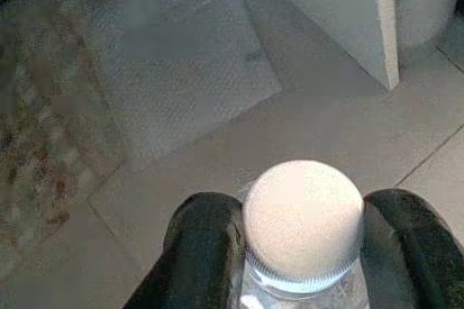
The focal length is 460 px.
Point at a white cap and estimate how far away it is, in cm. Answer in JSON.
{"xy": [303, 207], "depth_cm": 9.6}
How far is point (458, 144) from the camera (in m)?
0.643
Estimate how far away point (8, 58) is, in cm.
89.3
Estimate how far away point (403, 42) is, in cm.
54.7
